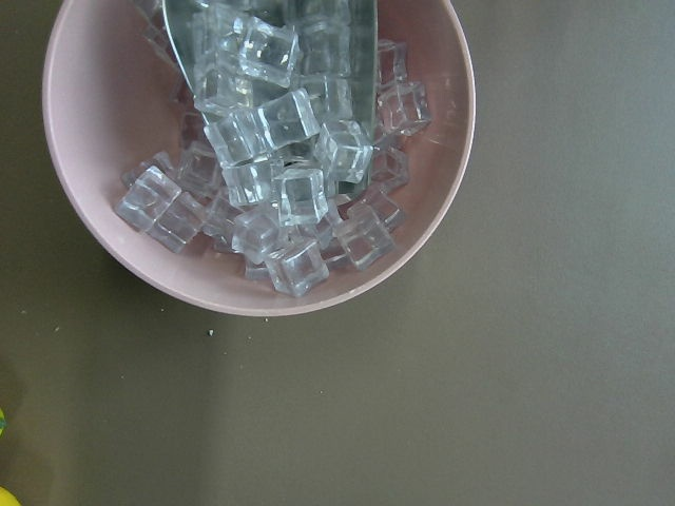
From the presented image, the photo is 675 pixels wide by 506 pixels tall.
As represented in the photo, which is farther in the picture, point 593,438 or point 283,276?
point 593,438

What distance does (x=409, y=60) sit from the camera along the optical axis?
0.913ft

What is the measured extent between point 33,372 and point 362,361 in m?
0.217

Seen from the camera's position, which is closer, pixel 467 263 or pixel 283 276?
pixel 283 276

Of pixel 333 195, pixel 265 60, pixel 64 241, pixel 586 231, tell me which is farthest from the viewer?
pixel 586 231

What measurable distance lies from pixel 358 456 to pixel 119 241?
8.46 inches

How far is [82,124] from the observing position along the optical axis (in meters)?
0.241

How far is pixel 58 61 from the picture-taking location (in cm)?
22.4

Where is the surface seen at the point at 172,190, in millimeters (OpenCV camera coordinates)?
(-88, -32, 259)

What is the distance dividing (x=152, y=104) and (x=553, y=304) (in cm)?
29.4

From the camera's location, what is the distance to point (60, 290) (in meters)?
0.319

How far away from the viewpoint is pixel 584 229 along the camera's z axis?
34.2 centimetres

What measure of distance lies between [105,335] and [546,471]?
0.319m

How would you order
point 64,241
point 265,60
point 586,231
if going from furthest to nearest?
point 586,231, point 64,241, point 265,60

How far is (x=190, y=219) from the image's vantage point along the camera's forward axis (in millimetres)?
265

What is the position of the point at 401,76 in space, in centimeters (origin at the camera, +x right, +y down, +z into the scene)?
(3.6, -10.1, 28.2)

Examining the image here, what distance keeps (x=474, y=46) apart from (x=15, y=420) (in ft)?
1.295

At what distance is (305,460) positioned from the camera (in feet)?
1.097

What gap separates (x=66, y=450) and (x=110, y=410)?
0.128 feet

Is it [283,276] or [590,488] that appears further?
[590,488]

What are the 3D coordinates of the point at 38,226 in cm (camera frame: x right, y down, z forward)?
(-19.5, -1.6, 31.6)

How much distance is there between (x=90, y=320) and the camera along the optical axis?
32.1cm

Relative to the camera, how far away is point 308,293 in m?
0.250
